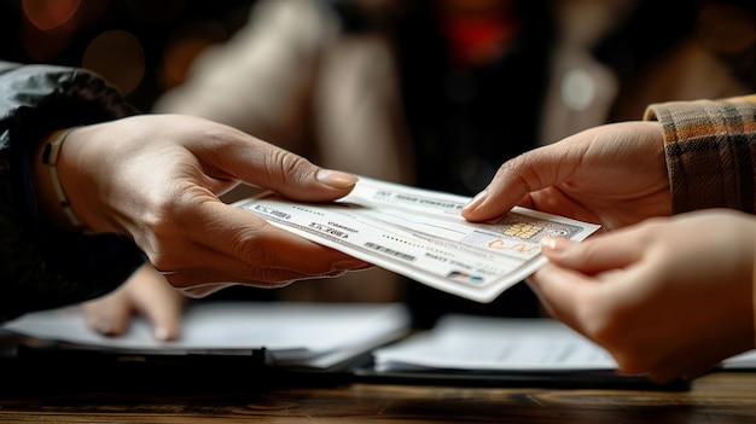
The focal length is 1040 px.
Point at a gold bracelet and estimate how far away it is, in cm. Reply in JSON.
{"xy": [53, 175], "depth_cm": 55.7}
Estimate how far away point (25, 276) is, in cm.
55.2
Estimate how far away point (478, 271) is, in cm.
45.8
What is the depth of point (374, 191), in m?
0.56
